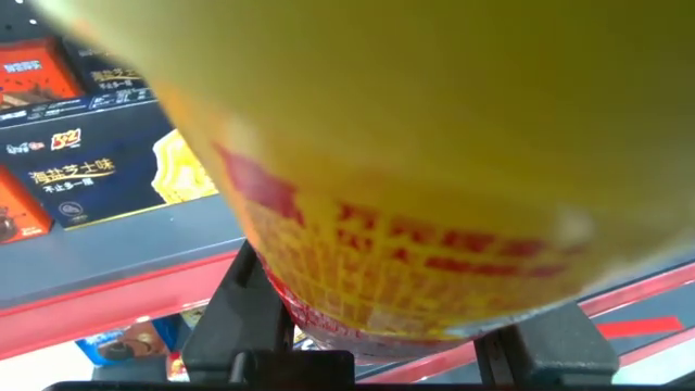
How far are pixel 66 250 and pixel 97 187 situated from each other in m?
0.059

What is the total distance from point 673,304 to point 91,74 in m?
1.531

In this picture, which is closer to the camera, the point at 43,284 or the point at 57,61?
the point at 43,284

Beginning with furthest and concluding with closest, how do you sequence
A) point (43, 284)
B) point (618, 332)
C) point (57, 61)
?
point (618, 332)
point (57, 61)
point (43, 284)

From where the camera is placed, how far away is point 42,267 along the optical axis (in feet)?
0.937

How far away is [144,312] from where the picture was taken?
28.8 cm

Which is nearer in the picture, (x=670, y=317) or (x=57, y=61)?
(x=57, y=61)

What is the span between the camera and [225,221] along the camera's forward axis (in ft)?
1.043

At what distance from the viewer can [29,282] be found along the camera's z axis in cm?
27.6

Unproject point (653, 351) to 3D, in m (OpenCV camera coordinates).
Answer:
(0.866, 0.435, 1.010)

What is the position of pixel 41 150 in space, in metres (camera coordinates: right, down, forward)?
(-0.225, -0.035, 0.263)

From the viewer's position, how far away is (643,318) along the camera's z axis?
3.482 feet

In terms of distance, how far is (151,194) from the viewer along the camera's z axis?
0.317 m

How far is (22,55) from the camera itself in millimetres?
363

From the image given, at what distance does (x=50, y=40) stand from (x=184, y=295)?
1.036 feet

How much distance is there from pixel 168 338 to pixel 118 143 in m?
0.419

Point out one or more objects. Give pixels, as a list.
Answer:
- yellow canister [434, 163]

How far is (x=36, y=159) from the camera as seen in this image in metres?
0.266
